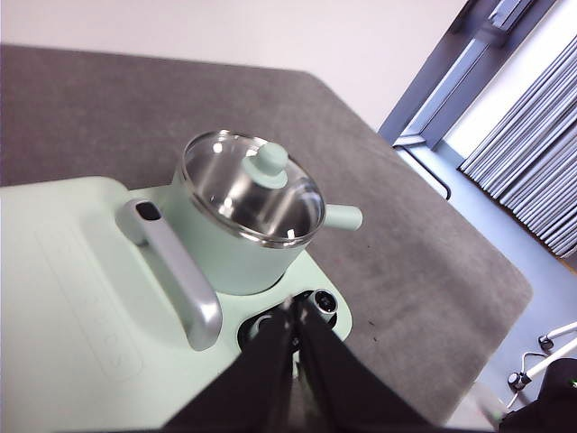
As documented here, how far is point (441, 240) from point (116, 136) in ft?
2.02

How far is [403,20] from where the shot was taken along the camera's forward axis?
125.9 centimetres

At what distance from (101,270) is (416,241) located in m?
0.59

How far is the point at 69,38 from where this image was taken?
0.67 meters

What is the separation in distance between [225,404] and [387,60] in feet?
4.78

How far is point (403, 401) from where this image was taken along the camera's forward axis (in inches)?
2.90

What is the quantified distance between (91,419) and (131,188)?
12.76 inches

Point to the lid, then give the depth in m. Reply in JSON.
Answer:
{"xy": [253, 185], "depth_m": 0.391}

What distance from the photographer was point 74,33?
66.8cm

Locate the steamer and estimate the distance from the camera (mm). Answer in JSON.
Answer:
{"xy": [236, 257], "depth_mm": 376}

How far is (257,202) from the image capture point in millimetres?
394

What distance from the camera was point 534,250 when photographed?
119.32 inches

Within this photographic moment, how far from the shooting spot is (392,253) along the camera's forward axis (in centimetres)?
71.0

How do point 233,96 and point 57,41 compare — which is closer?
point 57,41

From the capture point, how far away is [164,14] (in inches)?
29.33

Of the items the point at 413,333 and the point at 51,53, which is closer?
the point at 413,333

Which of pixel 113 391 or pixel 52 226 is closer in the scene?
pixel 113 391

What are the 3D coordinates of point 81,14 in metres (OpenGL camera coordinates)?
(-0.339, 0.321, -0.652)

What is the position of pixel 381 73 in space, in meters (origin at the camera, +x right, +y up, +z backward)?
(0.299, 0.496, -1.420)
